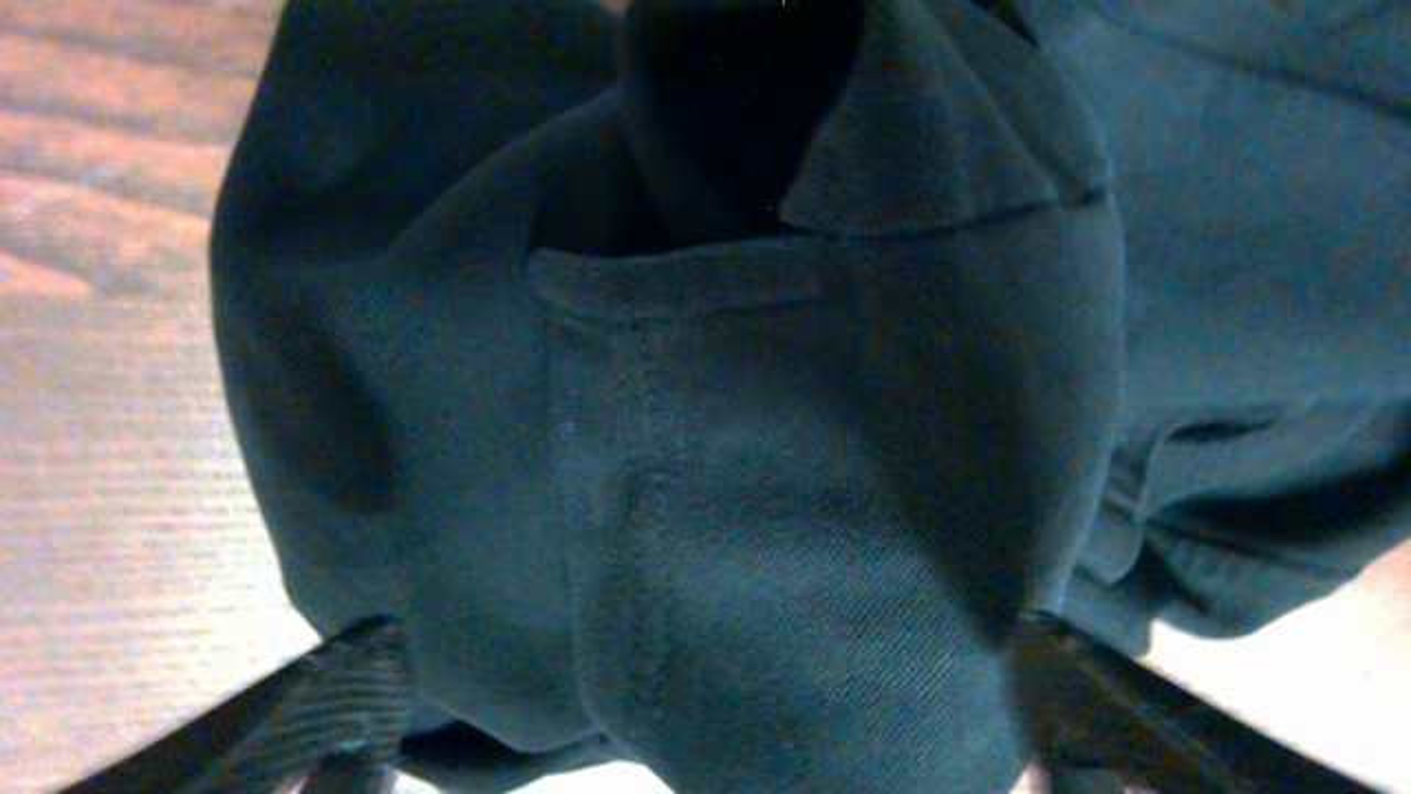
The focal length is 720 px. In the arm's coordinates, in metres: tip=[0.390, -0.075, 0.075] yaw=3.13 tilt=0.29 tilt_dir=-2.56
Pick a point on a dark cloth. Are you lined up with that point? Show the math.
Dark cloth: pixel (801, 331)
Going straight down, the gripper lands at: (693, 622)
Error right in the picture ≈ 0.016 m
Error up in the picture ≈ 0.040 m
Picture right, in the arm's axes = (cos(yaw), sin(yaw)) = (cos(3.13), sin(3.13)) = (-1.000, 0.012)
Picture up, in the arm's axes = (-sin(yaw), cos(yaw)) = (-0.012, -1.000)
Move = error right × picture right + error up × picture up = 0.016 × (-1.000, 0.012) + 0.040 × (-0.012, -1.000) = (-0.016, -0.040) m
New position = tip + move = (0.390, -0.075) + (-0.016, -0.040) = (0.374, -0.115) m
Distance to move = √((-0.016)² + (-0.040)²) = 0.043 m
Lined up (within 0.02 m)? 0.043 ≥ 0.02, so no
